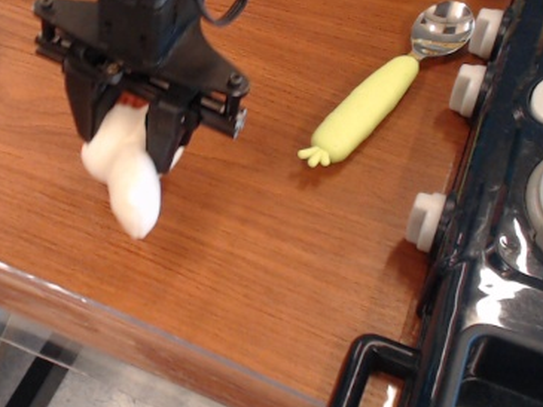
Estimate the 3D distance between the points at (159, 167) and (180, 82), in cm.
4.9
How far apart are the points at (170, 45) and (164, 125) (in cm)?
3.6
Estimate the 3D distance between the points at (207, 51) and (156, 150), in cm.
5.4
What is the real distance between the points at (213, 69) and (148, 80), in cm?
3.3
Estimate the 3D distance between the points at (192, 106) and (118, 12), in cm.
5.3
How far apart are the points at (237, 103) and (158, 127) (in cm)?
3.7
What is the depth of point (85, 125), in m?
0.418
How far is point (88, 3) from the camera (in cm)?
39.7
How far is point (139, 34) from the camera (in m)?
0.362
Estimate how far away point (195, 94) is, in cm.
38.0
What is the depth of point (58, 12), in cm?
39.2
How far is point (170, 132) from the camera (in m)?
0.390
